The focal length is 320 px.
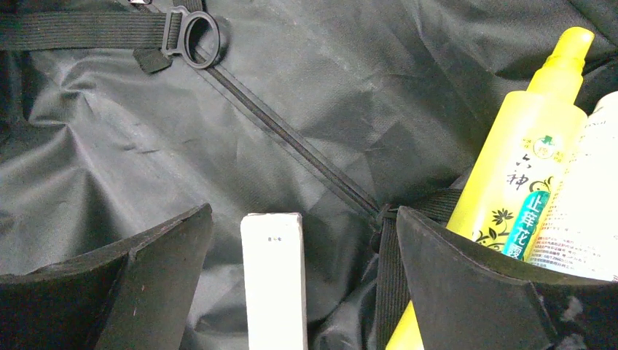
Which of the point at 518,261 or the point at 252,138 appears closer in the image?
the point at 518,261

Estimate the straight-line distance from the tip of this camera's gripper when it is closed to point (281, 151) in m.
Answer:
0.089

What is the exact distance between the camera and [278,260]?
0.608ft

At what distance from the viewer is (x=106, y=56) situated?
22.3 cm

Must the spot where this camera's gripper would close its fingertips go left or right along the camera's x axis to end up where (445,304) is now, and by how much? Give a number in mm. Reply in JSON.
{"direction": "right", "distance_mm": 44}

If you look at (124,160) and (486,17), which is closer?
(486,17)

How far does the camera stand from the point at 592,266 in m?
0.145

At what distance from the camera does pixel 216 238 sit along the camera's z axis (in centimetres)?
22.8

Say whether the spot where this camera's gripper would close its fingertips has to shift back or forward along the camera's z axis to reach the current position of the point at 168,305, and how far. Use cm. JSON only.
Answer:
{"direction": "back", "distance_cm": 4.3}

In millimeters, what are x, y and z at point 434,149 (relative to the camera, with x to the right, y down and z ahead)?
(81, -16, 213)

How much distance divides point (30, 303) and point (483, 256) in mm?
100

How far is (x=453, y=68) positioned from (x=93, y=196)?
0.275m

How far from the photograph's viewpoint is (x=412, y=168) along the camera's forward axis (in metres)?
0.218

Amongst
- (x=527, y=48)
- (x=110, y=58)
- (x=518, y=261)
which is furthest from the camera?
(x=110, y=58)

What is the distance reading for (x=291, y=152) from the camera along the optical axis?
0.229 meters

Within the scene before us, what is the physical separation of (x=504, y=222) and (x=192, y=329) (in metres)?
0.223

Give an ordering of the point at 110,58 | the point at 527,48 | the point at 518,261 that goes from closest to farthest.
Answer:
the point at 518,261 → the point at 527,48 → the point at 110,58

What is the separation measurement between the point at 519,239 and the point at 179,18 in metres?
0.252

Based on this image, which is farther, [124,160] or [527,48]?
[124,160]

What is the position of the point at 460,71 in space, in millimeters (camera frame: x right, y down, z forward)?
(100, -70, 216)

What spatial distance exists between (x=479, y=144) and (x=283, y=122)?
0.135 metres

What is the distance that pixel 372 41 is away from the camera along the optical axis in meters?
0.215

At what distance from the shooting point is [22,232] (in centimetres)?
21.5

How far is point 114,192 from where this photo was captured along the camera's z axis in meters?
0.232

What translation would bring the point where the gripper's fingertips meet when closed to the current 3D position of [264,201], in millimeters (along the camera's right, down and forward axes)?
(-31, 2, 83)

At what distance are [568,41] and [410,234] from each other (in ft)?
0.492

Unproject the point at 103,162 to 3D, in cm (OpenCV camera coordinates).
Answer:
(-15.6, -0.8, 23.1)
